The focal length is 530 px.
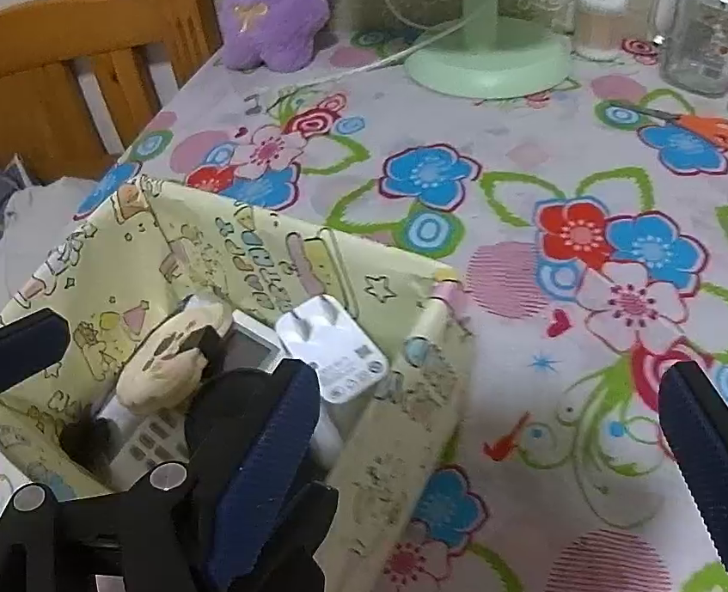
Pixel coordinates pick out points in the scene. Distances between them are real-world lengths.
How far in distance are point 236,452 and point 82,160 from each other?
943 millimetres

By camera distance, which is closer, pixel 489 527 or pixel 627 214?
pixel 489 527

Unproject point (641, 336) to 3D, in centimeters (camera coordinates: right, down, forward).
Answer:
(15.5, 2.6, 27.0)

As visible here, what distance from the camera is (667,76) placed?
43.4 cm

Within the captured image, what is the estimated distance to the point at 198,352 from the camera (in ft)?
0.85

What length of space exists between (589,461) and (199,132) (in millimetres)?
442

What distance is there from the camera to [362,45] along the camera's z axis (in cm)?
56.7

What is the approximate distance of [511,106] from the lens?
438 millimetres

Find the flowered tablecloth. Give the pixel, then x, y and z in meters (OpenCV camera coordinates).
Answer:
(663, 172), at (0.229, -0.094, 0.354)

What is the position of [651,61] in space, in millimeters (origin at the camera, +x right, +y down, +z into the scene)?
(306, -254, 472)

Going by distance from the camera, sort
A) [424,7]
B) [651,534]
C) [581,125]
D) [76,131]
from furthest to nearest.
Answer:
[76,131], [424,7], [581,125], [651,534]

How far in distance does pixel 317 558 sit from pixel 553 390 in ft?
0.54

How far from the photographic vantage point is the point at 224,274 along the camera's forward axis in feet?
0.92

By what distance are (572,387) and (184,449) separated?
19.9 centimetres

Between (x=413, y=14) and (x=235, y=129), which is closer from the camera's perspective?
(x=235, y=129)

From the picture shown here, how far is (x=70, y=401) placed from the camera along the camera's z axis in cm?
26.1

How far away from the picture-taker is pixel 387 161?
1.348 ft

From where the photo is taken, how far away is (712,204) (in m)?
0.32
